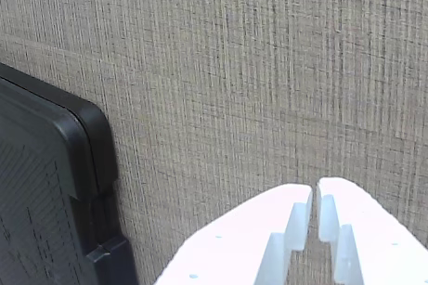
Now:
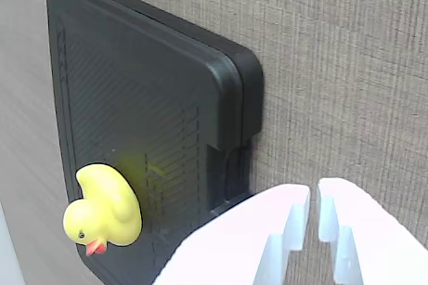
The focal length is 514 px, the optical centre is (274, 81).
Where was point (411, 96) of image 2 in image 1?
[233, 134]
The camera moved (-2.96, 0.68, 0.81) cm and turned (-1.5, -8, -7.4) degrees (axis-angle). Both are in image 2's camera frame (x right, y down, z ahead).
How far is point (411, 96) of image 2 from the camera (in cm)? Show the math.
Same point in image 1: (233, 134)
Lens distortion: too large to triangulate
Depth by eye ≈ 13.2 cm
